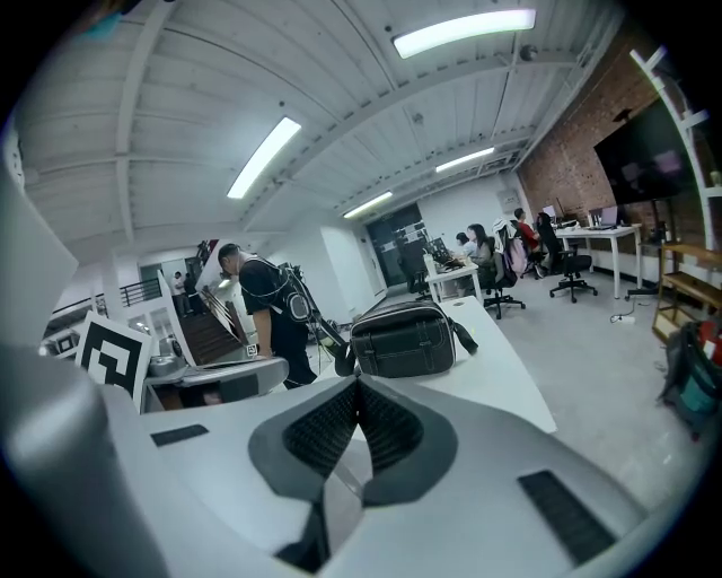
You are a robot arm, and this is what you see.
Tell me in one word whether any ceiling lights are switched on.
Yes
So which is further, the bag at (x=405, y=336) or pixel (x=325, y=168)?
pixel (x=325, y=168)
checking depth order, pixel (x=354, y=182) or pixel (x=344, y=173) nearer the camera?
pixel (x=344, y=173)
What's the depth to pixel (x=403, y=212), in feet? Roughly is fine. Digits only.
15
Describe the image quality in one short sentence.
The view has strong fisheye distortion with dark, vignetted corners.
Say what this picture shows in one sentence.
A wide-angle view past a gripper shows a dark bag on a white table in an office, with a person in black standing nearby and others sitting at desks in the background.
